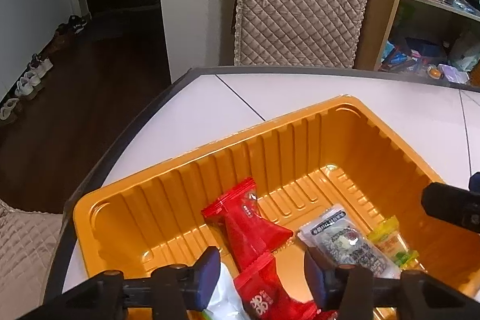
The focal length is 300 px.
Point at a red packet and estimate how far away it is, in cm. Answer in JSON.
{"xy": [251, 235], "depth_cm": 23.1}
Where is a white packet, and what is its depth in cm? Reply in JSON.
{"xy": [225, 313], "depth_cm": 19.5}
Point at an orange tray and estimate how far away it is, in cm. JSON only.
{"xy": [319, 156], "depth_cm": 29.9}
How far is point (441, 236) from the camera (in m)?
0.23
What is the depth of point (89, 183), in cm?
28.4
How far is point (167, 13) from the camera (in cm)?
107.2
